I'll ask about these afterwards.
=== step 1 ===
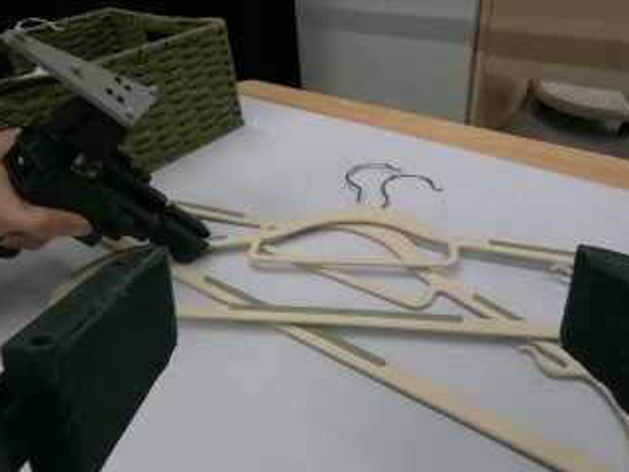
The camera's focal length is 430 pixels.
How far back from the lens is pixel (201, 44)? 0.456 m
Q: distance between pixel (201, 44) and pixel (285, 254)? 0.269 m
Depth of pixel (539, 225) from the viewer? 0.326 m
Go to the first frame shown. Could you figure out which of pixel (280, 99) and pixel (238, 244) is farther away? pixel (280, 99)
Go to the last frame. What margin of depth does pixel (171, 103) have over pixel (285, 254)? 0.122 m
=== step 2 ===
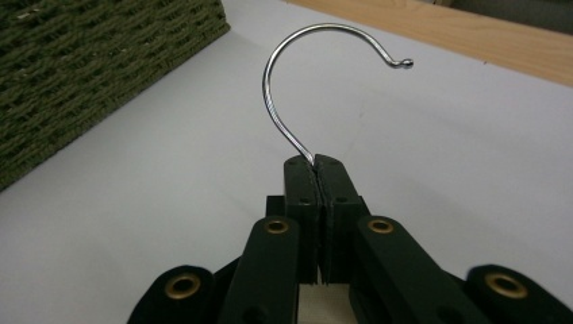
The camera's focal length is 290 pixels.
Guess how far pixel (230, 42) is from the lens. 0.286 m
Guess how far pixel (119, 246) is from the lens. 0.177 m
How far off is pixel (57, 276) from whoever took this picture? 0.171 m
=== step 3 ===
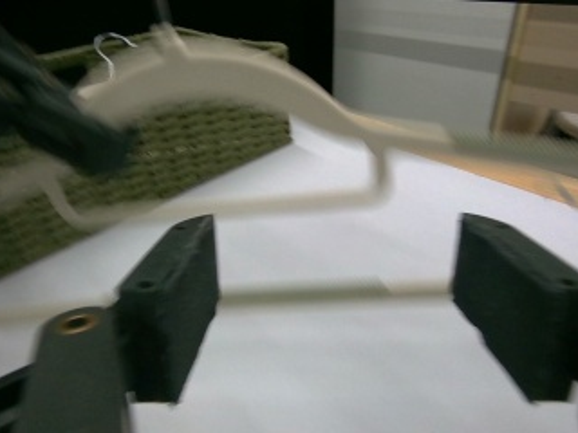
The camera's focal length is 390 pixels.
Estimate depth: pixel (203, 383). 0.244 m
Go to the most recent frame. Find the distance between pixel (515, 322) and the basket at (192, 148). 0.385 m
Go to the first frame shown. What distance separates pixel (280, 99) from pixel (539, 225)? 0.433 m
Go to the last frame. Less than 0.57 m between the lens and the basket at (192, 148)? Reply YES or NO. YES
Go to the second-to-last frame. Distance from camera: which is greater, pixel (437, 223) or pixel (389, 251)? pixel (437, 223)
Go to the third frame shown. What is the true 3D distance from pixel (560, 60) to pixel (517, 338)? 1.442 m
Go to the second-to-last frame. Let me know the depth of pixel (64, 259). 0.177 m
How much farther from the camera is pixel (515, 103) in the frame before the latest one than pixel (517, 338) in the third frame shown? 0.123 m
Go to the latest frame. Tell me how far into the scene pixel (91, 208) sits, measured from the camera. 0.371 m
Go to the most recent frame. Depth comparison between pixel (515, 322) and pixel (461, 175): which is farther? pixel (461, 175)
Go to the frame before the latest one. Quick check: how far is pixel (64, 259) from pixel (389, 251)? 0.197 m
